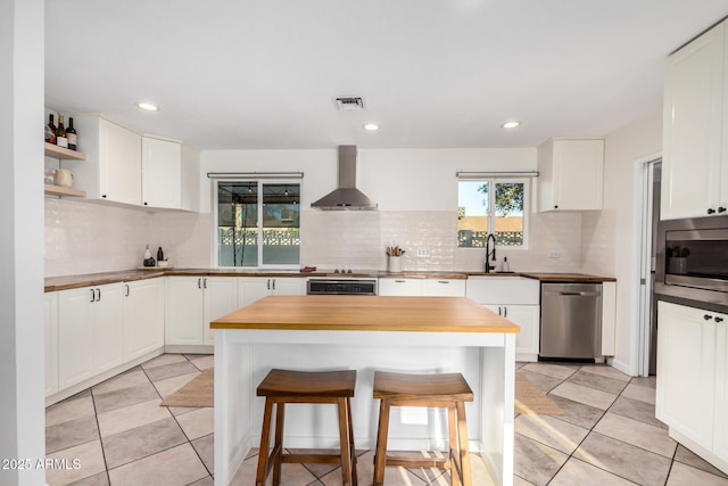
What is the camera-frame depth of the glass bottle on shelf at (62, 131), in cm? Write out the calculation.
Opposite edges: (61, 114), (61, 147)
Actual size parallel to the image plane ≈ 29.6 cm
Apparent size = 147 − 114 = 33 px
Focal length ≈ 320 px
Distance = focal length × actual size ÷ apparent size = 320 × 29.6 ÷ 33 = 287.0 cm
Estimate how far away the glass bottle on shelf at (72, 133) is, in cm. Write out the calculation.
Opposite edges: (69, 117), (73, 150)
Actual size parallel to the image plane ≈ 31.3 cm
Apparent size = √((73 − 69)² + (150 − 117)²) = 33 px
Distance = focal length × actual size ÷ apparent size = 320 × 31.3 ÷ 33 = 303.5 cm
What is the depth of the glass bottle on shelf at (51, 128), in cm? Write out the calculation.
Opposite edges: (50, 113), (50, 143)
Actual size parallel to the image plane ≈ 26.6 cm
Apparent size = 143 − 113 = 30 px
Distance = focal length × actual size ÷ apparent size = 320 × 26.6 ÷ 30 = 283.7 cm
